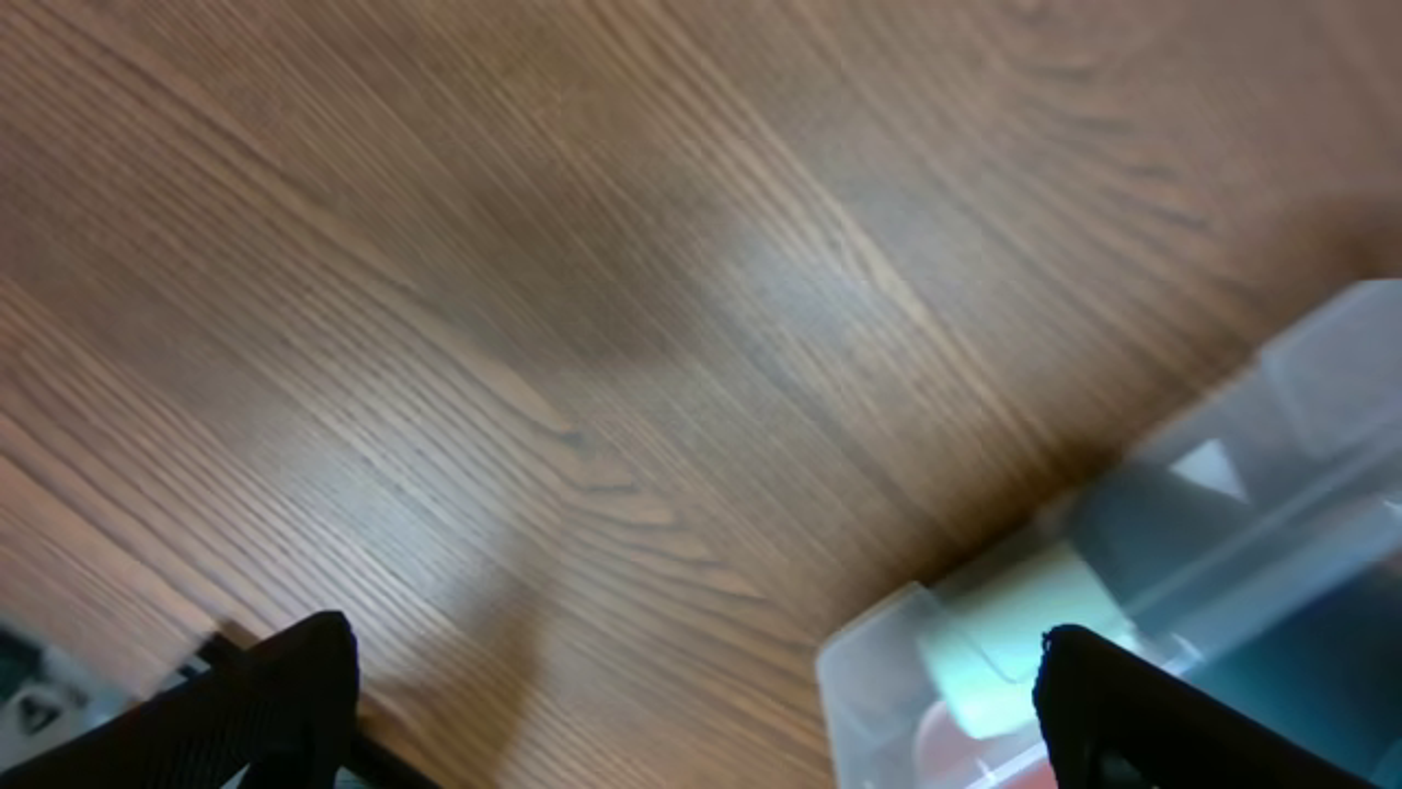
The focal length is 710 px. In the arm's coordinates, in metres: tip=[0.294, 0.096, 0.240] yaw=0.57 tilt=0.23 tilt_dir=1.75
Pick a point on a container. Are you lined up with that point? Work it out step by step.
Container: at (1254, 470)
Spot straight below the gripper: (655, 343)
Error right in the picture ≈ 0.311 m
Error up in the picture ≈ -0.067 m
Picture right, in the arm's axes = (cos(yaw), sin(yaw)) = (cos(0.57), sin(0.57)) = (0.842, 0.540)
Picture up, in the arm's axes = (-sin(yaw), cos(yaw)) = (-0.540, 0.842)
Move = error right · picture right + error up · picture up = 0.311 · (0.842, 0.540) + (-0.067) · (-0.540, 0.842) = (0.298, 0.112) m
Target = tip + move = (0.294, 0.096) + (0.298, 0.112) = (0.592, 0.208) m
Distance to move = √(0.298² + 0.112²) = 0.318 m
Lined up (within 0.02 m)? 0.318 ≥ 0.02, so no
